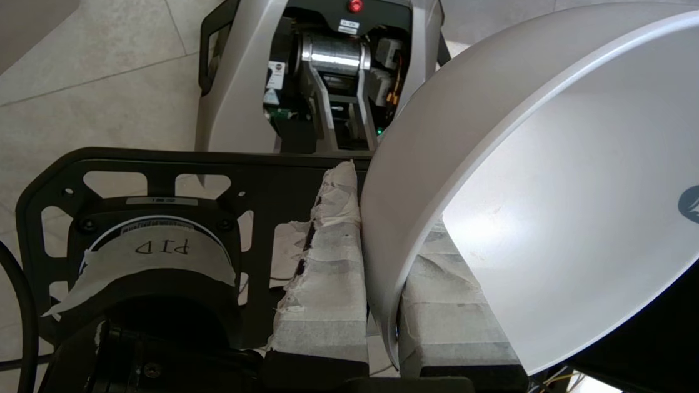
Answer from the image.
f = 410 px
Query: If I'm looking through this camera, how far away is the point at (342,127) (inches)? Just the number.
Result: 36.8
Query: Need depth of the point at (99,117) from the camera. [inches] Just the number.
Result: 40.1
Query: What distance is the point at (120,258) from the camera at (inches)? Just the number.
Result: 7.4
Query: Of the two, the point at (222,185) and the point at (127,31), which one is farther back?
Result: point at (127,31)
